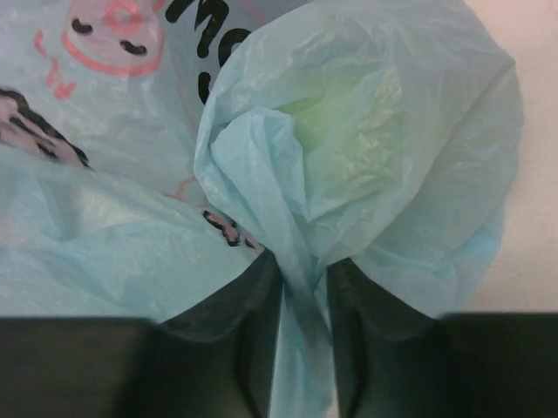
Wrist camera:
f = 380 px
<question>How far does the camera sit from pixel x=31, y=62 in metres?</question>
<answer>Around 0.25m.</answer>
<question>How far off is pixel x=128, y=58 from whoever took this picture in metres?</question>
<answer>I'd estimate 0.24m.</answer>
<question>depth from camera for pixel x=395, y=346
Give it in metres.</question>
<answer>It's roughly 0.04m from the lens.</answer>
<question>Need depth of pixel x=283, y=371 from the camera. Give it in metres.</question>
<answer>0.14m.</answer>
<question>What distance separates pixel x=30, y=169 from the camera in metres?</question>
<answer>Close to 0.25m.</answer>
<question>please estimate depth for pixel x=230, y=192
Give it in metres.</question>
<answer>Close to 0.16m.</answer>
